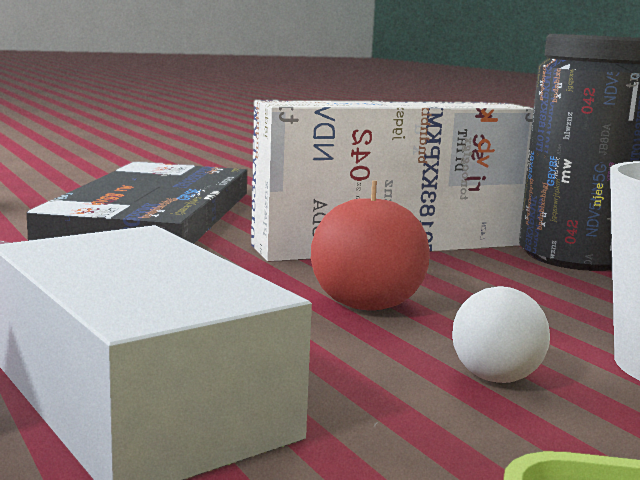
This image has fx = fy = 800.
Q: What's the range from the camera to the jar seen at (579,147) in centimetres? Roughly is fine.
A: 48 centimetres.
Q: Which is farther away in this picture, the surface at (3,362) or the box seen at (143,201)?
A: The box seen at (143,201).
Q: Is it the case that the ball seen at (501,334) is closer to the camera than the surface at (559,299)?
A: Yes.
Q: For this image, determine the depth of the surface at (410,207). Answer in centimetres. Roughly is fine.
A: 51 centimetres.
